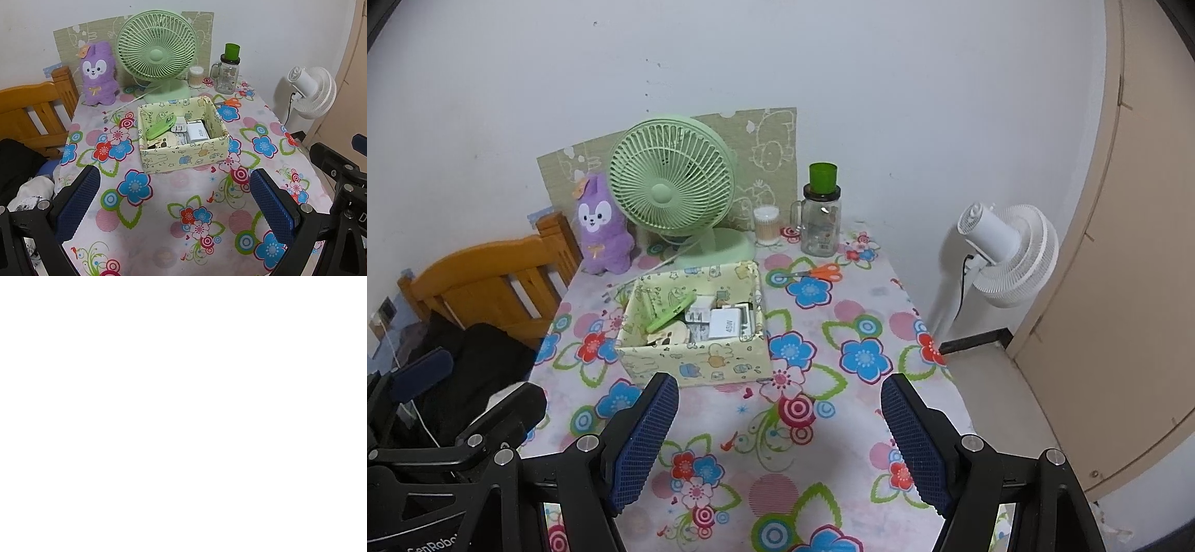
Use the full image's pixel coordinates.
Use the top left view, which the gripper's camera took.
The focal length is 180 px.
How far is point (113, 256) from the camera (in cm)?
26.4
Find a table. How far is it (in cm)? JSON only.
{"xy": [272, 117], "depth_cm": 56.0}
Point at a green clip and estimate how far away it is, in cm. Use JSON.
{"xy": [162, 127], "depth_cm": 43.8}
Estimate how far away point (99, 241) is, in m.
0.285
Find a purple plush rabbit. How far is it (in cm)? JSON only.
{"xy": [98, 74], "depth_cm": 55.3}
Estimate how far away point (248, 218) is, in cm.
32.1
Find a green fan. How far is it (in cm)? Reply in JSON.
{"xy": [156, 54], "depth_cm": 42.6}
